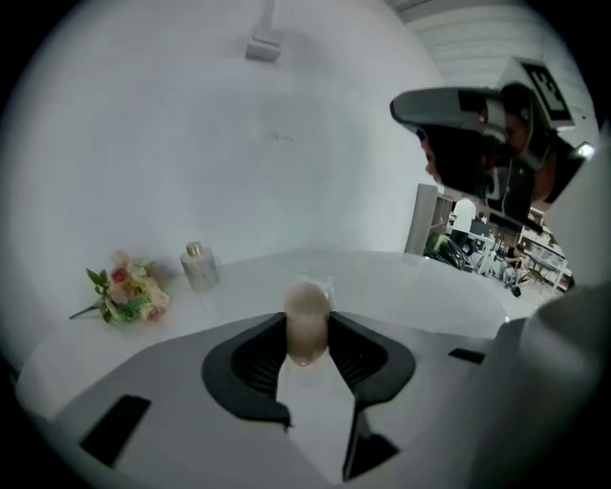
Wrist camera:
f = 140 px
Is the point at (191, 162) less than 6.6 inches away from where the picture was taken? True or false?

false

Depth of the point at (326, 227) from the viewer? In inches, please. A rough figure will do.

around 19 inches

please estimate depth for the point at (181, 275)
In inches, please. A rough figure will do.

around 11 inches

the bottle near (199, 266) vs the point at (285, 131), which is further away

the point at (285, 131)

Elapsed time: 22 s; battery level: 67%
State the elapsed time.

22 s

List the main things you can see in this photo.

A bunch of flowers, a small glass bottle with a gold-coloured cap, a black gripper holding a pale object, a white table, and another hand-held device at the upper right.

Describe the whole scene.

A wide-angle view looks past black gripper jaws holding a pale, rounded object over a white table. Flowers and a small glass bottle sit on the left side of the table in front of a plain white wall. At the right, a dark hand-held device is raised, and a cluttered room is visible in the background.

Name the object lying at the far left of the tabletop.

It is a small bunch of flowers in pink and cream tones with green leaves.

